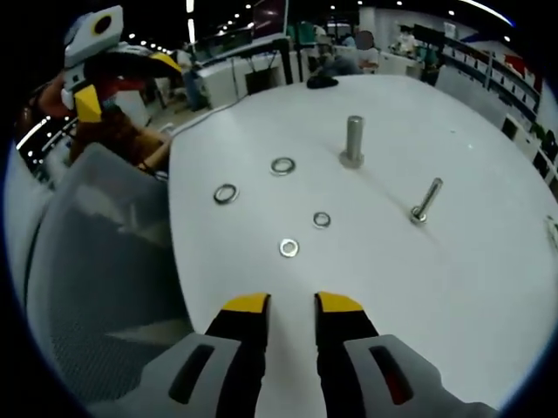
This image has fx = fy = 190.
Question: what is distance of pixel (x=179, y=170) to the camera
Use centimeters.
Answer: 28.0cm

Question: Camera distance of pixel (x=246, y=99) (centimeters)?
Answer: 46.0cm

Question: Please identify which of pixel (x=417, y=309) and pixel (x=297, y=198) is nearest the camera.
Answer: pixel (x=417, y=309)

